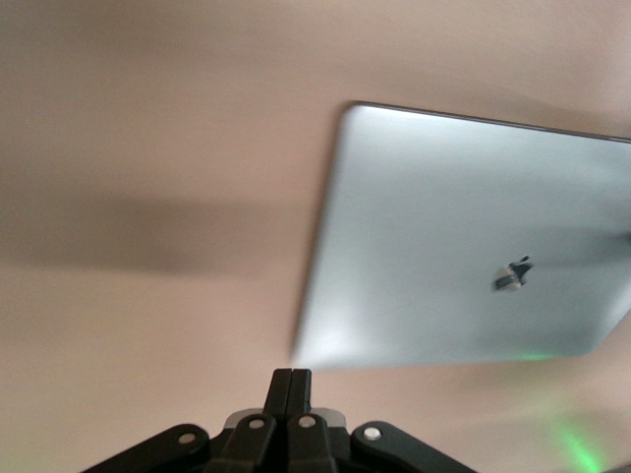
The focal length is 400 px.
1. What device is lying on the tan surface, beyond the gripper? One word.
Laptop
2. Depth reading at the lid seen at (466, 247)? Round it.
28 cm
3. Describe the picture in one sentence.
A closed silver laptop with an apple-shaped logo lies on a pale tan surface, with a black gripper at the bottom edge and a green glow in the lower right.
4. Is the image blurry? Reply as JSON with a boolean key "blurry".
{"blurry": true}
5. Relative to the camera, is pixel (216, 14) nearer than pixel (554, 126)? Return a boolean.
True
